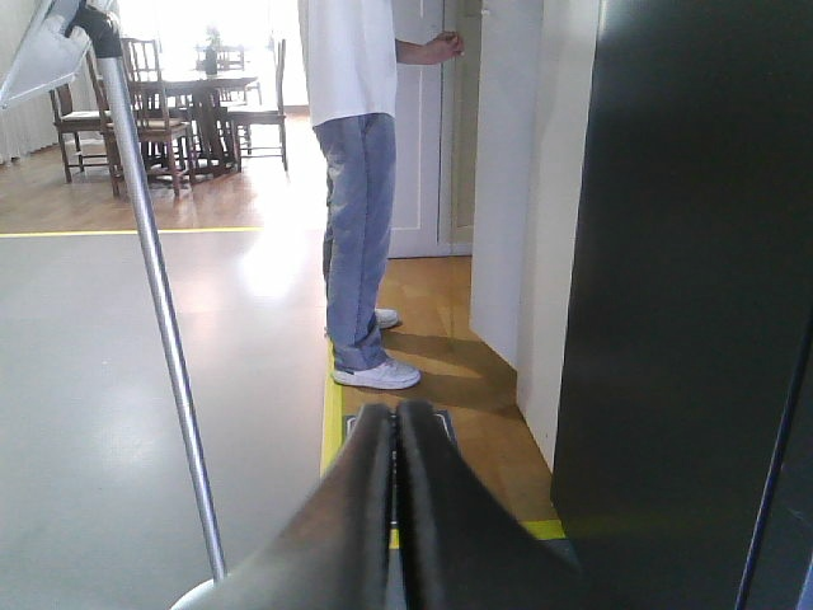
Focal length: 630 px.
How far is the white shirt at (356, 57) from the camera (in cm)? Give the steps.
True span ≈ 24.5 cm
Edge pixels: (305, 63), (393, 54)
Apparent span = √((393 − 305)² + (63 − 54)²) = 88 px
Distance = focal length × true span ÷ apparent span = 630 × 24.5 ÷ 88 = 175.4 cm
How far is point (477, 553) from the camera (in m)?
0.07
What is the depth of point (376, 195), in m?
1.81
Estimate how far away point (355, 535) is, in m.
0.07
